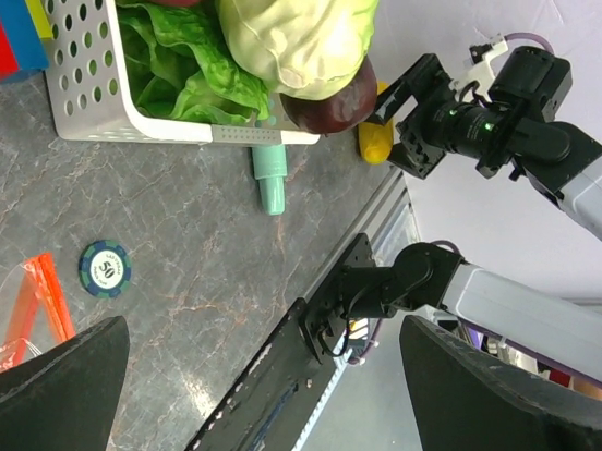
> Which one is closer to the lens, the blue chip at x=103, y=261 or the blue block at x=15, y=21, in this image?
blue block
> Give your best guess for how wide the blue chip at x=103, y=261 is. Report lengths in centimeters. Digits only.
4
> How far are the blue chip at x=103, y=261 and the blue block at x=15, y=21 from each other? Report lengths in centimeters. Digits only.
15
